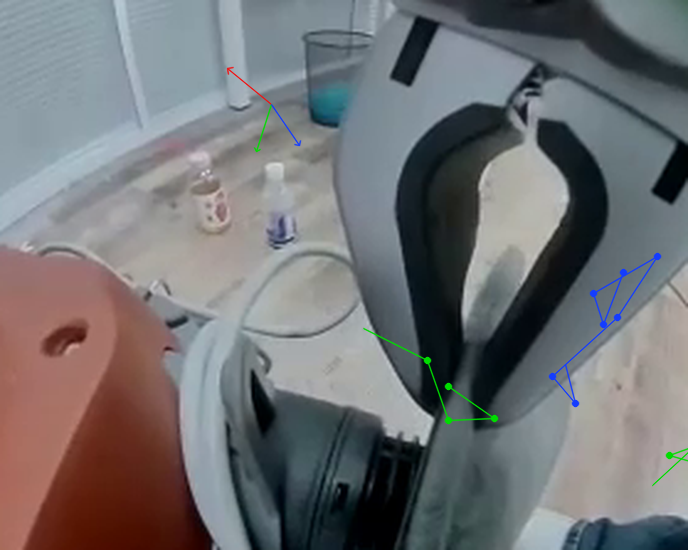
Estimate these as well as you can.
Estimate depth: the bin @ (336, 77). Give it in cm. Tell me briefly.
The bin @ (336, 77) sits 116.3 centimeters from the camera.
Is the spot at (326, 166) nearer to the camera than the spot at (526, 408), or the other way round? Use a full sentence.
Of the spot at (526, 408) and the spot at (326, 166), the shallower in depth is the spot at (526, 408).
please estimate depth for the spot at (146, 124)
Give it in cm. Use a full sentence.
From where the picture was taken, the spot at (146, 124) is about 115.8 centimeters away.
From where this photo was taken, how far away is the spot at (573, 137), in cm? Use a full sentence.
The spot at (573, 137) lies at roughly 7.6 centimeters from the camera.
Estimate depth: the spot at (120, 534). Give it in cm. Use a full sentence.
Along the camera's viewing axis, the spot at (120, 534) is 6.3 centimeters out.
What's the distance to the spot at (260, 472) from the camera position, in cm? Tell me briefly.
The depth at the spot at (260, 472) is 8.9 centimeters.
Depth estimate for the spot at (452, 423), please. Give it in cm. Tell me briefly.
The spot at (452, 423) sits 10.0 centimeters from the camera.
